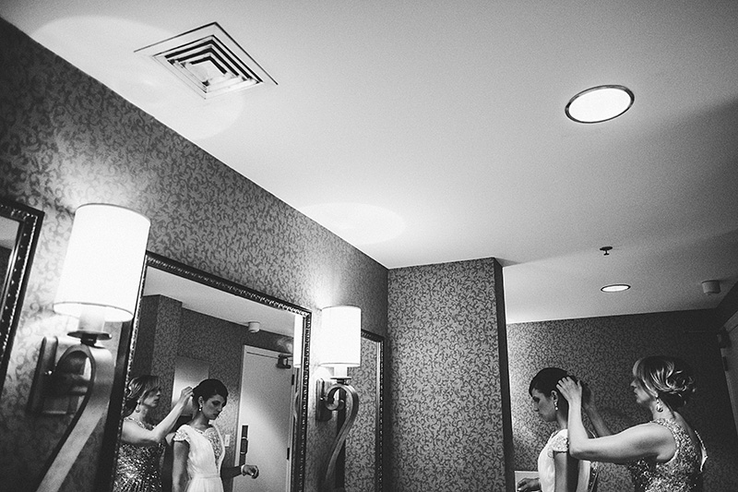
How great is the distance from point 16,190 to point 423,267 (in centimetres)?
269

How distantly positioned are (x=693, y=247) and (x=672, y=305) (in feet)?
6.21

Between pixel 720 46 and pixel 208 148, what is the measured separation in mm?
1839

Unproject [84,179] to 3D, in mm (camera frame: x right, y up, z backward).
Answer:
(-894, 209, -1687)

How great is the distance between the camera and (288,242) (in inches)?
108

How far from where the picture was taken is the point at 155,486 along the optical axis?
1786 millimetres

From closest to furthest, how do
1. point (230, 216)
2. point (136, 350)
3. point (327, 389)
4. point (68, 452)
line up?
1. point (68, 452)
2. point (136, 350)
3. point (230, 216)
4. point (327, 389)

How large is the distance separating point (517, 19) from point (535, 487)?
2.51m

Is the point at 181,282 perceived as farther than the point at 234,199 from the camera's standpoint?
No

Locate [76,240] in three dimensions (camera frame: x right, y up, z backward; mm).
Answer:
(-805, 15, -1475)

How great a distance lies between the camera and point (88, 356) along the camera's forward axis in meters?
1.51

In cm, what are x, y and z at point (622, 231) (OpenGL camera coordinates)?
(147, 9, -312)

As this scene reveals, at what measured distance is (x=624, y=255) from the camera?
3551 mm

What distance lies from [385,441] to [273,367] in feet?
4.41

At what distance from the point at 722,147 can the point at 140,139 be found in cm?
230

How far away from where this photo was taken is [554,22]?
152 cm

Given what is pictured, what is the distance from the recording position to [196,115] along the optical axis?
78.1 inches

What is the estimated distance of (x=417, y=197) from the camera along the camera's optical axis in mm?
2678

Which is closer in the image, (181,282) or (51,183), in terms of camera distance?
(51,183)

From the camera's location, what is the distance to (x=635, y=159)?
2.30 m

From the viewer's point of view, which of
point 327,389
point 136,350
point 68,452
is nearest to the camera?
point 68,452

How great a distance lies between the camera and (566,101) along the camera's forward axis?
189cm

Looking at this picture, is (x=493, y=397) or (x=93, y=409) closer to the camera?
(x=93, y=409)
